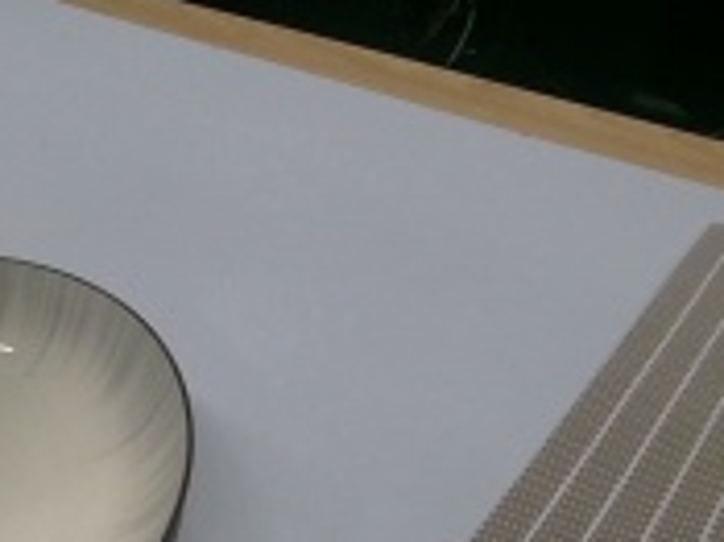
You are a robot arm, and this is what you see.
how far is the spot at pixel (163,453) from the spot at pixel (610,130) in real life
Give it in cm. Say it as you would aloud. thirty-seven centimetres
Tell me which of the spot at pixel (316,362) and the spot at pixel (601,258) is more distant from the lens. the spot at pixel (601,258)
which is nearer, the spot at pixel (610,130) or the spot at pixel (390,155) the spot at pixel (390,155)
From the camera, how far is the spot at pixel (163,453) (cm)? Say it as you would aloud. twenty-two centimetres
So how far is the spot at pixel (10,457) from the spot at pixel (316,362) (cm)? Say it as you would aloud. eleven centimetres
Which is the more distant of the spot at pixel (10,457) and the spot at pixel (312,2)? the spot at pixel (312,2)
